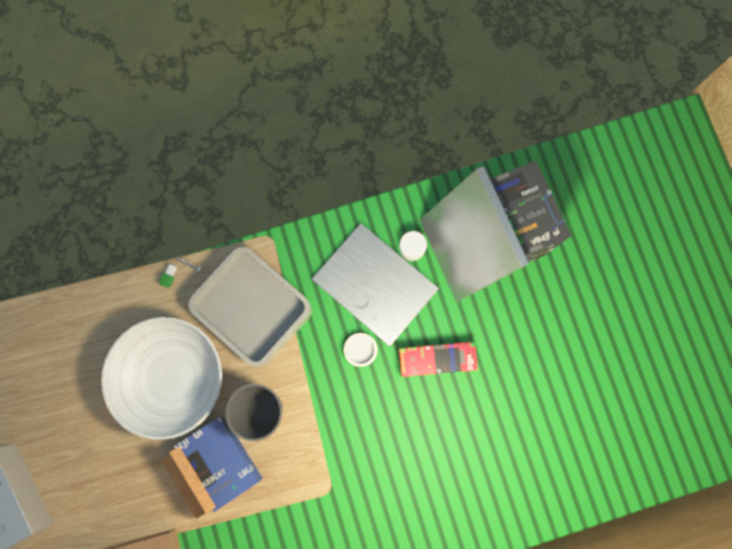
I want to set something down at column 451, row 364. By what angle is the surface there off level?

0 deg

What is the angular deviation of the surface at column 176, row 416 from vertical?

53 deg

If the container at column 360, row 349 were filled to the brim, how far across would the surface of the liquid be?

43 millimeters

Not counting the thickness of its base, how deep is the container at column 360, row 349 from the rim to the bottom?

18 millimeters

